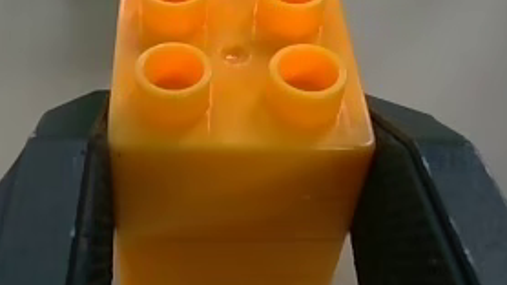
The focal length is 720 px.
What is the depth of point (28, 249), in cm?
6.5
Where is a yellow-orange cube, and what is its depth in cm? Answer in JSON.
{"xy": [241, 128], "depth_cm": 8.3}
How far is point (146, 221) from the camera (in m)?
0.093
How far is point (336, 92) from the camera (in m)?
0.080
